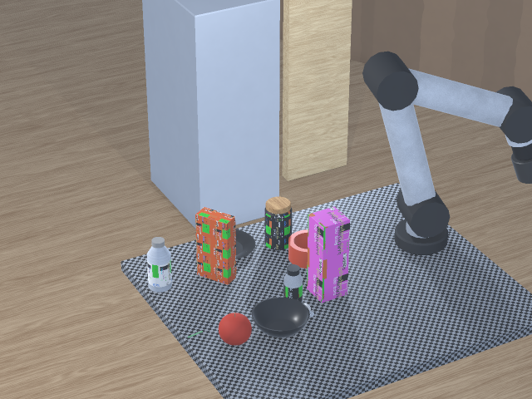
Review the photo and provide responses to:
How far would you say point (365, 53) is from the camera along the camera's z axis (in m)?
6.146

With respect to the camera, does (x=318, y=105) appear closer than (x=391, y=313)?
No

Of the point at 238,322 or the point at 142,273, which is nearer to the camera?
the point at 238,322

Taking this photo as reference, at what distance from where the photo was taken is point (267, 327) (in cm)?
328.6

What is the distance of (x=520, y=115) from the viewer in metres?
3.435

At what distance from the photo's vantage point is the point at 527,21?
562.2cm

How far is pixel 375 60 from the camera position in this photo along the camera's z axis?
3.341 metres

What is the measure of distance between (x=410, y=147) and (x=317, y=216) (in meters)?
0.292

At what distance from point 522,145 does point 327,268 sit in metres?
0.587

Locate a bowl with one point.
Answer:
(280,316)

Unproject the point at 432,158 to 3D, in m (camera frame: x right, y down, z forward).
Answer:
(0.634, -0.157, 5.466)

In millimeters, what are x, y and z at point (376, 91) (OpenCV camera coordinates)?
(254, -246, 3285)

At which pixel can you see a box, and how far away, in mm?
[216,245], 3397 mm

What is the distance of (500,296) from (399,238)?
30.6cm

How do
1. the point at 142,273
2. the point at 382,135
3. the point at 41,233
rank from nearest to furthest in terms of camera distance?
the point at 142,273 < the point at 41,233 < the point at 382,135

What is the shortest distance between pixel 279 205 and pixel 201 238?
227 millimetres

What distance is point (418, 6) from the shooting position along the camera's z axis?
19.306ft

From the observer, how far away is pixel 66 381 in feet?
14.141

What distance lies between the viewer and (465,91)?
3.390 metres
